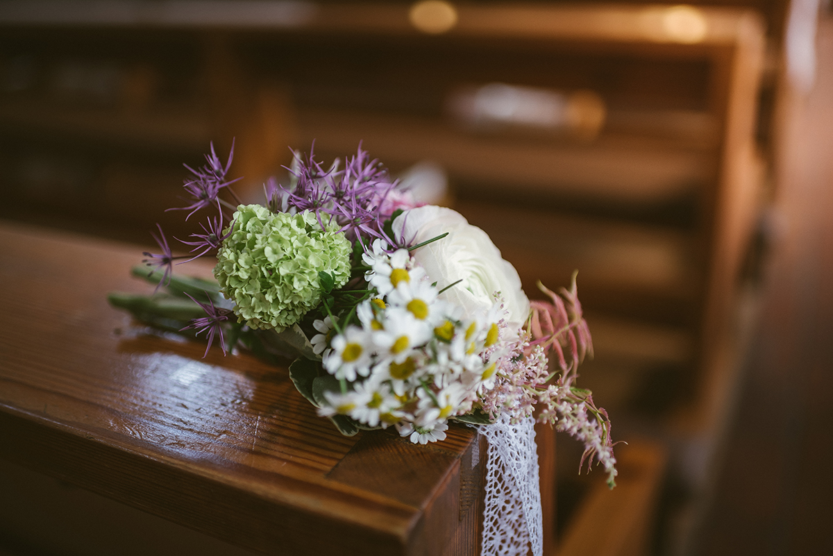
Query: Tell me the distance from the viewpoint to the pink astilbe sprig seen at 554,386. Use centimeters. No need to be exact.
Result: Maybe 40 centimeters.
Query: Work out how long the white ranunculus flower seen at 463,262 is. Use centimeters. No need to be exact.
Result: That's around 8 centimeters.
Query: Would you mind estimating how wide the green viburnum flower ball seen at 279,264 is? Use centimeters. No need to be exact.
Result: Approximately 7 centimeters.
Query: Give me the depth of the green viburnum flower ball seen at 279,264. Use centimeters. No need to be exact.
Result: About 39 centimeters from the camera.
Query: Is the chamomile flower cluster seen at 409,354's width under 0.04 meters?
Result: no
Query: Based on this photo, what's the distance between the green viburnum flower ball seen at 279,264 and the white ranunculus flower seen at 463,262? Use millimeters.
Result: Best guess: 93 millimeters.
